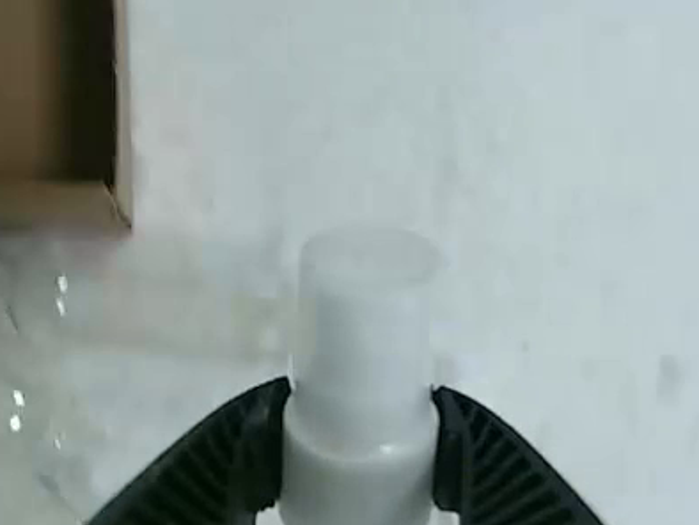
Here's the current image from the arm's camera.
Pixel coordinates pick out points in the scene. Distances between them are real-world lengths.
Operator: How far is point (116, 279) located from point (25, 213)?
Robot: 3.7cm.
Operator: depth from camera for point (2, 485)
Robot: 28.2cm.
Operator: So how far away from us is point (400, 125) in this picture?
Robot: 32.3cm.
Operator: In this picture, how far from the camera is point (116, 279)?
Robot: 29.9cm.
Operator: Tell me the distance from the viewpoint to point (139, 174).
Robot: 30.6cm.
Operator: How distant is point (139, 174) from point (504, 9)?
Robot: 16.1cm.
